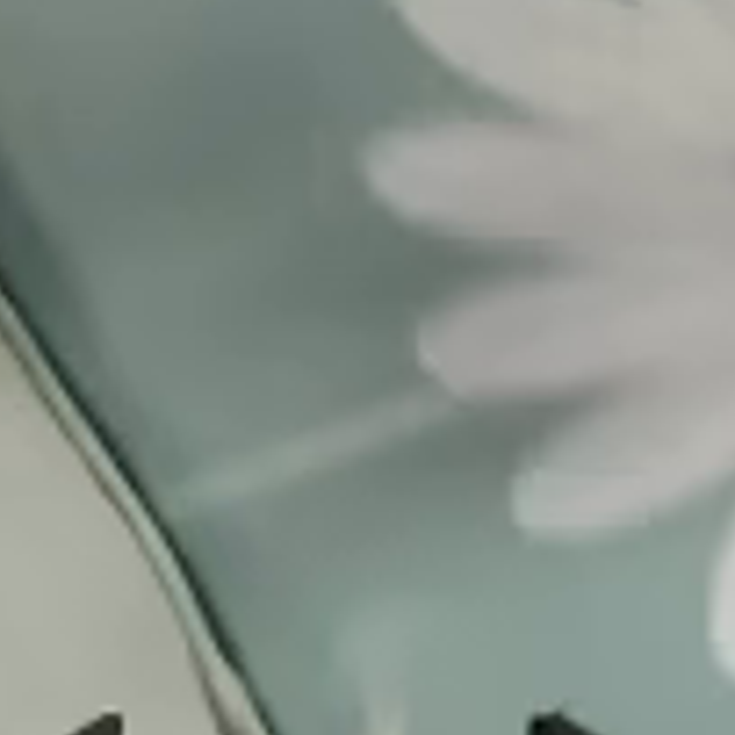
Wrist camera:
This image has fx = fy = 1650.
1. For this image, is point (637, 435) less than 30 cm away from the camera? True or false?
True
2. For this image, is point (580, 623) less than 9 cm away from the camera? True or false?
False
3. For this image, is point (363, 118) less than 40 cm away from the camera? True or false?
True
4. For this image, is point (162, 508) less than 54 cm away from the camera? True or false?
True
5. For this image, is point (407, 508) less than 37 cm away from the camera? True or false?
True
